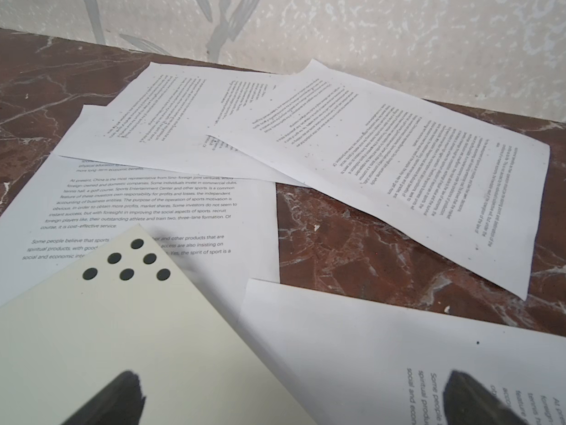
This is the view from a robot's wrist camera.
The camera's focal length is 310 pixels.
**Question:** If the image were cropped to keep only x >= width / 2, would the folder at (52, 361) be cut out?
**Answer:** yes

**Question:** For a narrow frame that holds only half the photo, right or left, which half should go in so the folder at (52, 361) is excluded?
**Answer:** right

